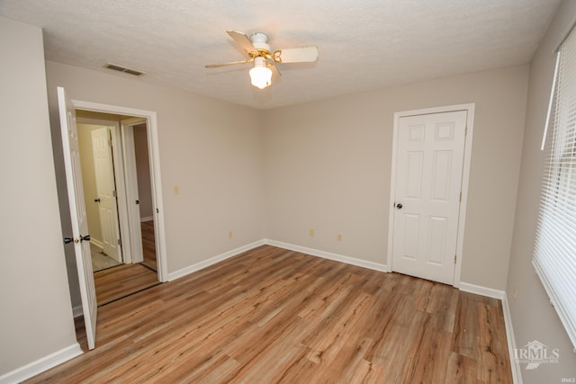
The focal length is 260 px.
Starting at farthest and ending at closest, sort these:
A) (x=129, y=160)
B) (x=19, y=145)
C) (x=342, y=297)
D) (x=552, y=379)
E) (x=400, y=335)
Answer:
1. (x=129, y=160)
2. (x=342, y=297)
3. (x=400, y=335)
4. (x=19, y=145)
5. (x=552, y=379)

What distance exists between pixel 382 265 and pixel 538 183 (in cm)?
212

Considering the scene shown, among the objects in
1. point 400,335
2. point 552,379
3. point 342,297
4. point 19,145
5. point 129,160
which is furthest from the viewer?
point 129,160

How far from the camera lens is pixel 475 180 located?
113 inches

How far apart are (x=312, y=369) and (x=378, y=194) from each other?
2.34m

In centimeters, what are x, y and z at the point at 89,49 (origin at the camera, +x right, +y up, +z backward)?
(-167, 120, -215)

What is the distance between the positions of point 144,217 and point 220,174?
3.92 meters

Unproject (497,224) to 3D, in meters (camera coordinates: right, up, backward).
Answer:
(2.29, -0.35, -2.79)

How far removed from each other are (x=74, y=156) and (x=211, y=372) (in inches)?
81.7

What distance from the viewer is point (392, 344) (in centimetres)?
217

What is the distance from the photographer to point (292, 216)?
448cm

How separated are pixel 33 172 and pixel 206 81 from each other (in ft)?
6.02

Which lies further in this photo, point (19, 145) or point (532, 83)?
point (532, 83)

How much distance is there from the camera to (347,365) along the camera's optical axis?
1.95 m

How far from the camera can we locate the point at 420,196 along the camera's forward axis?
3.25 meters

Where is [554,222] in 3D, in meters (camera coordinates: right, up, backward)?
(1.44, -0.17, -1.38)

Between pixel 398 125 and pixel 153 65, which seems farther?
pixel 398 125

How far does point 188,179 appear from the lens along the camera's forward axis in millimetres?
3537

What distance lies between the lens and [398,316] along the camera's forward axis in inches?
101

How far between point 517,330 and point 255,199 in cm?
369

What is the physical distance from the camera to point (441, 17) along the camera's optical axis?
1.70 meters

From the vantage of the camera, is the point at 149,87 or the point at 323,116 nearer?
the point at 149,87

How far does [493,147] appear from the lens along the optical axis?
108 inches
